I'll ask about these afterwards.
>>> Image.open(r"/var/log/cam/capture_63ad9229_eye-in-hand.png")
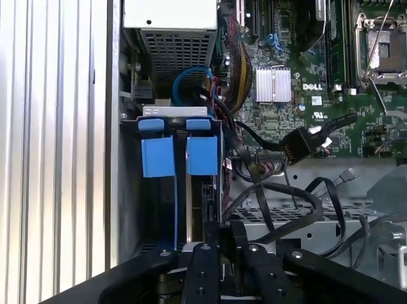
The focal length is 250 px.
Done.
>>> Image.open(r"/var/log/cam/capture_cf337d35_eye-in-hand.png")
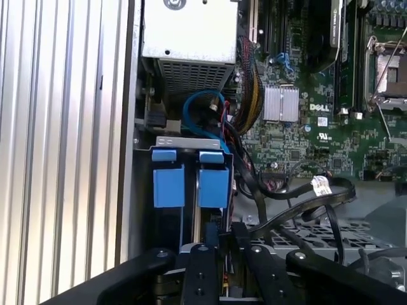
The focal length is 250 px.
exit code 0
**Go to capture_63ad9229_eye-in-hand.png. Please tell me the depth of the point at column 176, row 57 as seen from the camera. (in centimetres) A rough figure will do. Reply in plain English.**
The point at column 176, row 57 lies at roughly 21cm from the camera.

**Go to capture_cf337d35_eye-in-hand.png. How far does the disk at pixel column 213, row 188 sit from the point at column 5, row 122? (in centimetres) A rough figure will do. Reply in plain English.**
Measured point to point, the point at column 5, row 122 and the disk at pixel column 213, row 188 are 30cm apart.

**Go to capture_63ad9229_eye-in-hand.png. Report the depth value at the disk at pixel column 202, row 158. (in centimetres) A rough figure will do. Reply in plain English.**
From the look of it, the disk at pixel column 202, row 158 is 17cm from the camera.

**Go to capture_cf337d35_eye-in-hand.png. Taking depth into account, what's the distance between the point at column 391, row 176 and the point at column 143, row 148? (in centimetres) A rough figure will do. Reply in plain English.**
The 3D distance between the point at column 391, row 176 and the point at column 143, row 148 comes to 33cm.

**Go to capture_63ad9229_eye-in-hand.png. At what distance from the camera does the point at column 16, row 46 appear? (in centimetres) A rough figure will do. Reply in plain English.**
The depth of the point at column 16, row 46 is 32cm.

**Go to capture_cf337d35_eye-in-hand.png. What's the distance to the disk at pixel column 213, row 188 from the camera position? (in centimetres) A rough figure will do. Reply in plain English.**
The photo places the disk at pixel column 213, row 188 at a depth of 17cm.

